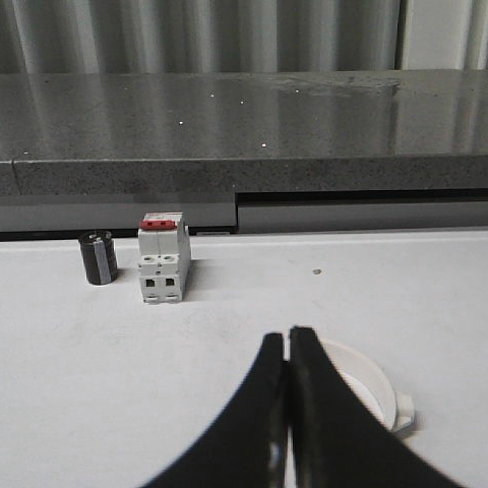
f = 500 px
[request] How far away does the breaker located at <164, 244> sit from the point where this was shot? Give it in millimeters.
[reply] 453 mm
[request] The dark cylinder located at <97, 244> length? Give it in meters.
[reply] 0.052 m
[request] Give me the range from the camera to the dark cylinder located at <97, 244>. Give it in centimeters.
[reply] 47.5 cm
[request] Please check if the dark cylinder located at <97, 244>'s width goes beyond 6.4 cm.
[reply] no
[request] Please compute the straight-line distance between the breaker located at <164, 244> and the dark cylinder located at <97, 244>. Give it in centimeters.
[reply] 7.2 cm
